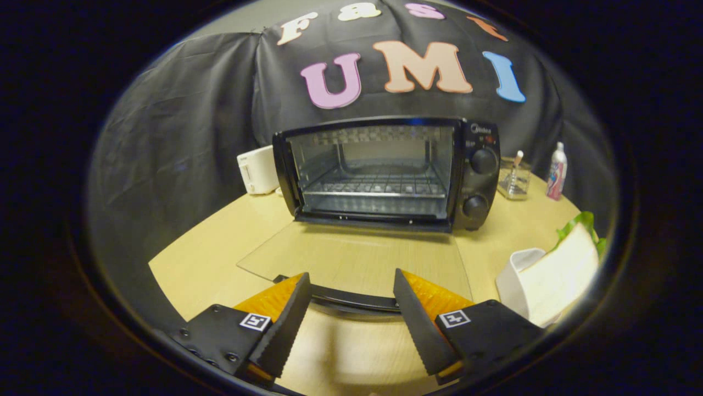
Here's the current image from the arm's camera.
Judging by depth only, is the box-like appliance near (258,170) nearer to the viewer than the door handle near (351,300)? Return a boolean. false
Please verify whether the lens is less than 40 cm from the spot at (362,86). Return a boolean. false
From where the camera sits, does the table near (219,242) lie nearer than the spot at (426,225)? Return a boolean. false
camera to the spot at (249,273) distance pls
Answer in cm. Close to 22.4 cm.
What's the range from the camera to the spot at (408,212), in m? About 0.279 m.
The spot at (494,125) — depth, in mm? 154 mm or so.
